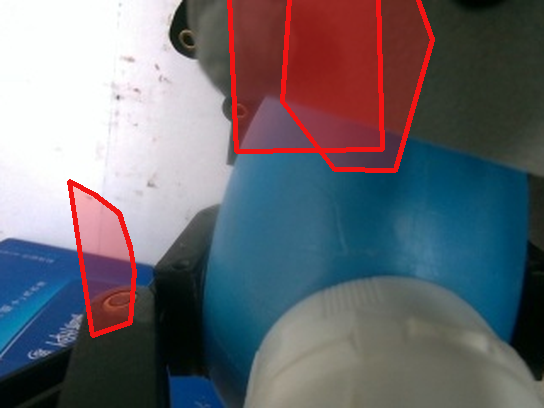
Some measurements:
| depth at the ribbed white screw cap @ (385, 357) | 4.6 cm |
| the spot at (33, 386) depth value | 6.5 cm |
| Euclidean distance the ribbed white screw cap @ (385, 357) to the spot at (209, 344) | 4.3 cm |
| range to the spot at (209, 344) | 7.7 cm |
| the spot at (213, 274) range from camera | 7.6 cm |
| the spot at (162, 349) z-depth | 6.3 cm |
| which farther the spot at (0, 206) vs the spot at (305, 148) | the spot at (0, 206) |
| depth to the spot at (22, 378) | 6.4 cm |
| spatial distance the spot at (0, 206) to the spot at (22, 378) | 35.3 cm |
